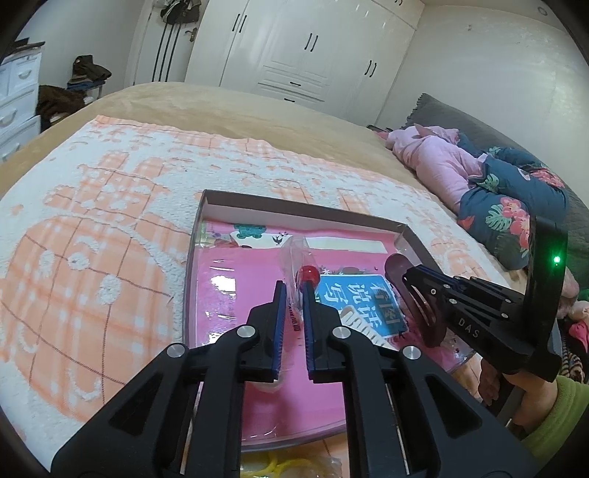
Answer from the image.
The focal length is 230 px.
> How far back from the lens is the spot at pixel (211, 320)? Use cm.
It's about 15.8 cm away.
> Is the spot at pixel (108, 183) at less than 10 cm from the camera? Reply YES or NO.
NO.
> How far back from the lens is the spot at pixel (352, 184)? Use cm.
The camera is 45.9 cm from the spot at pixel (352, 184).
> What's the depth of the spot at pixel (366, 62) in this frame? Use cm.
It's about 203.6 cm away.
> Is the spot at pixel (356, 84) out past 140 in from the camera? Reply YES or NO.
NO.
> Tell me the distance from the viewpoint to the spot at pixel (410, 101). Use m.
Somewhere near 2.045 m.
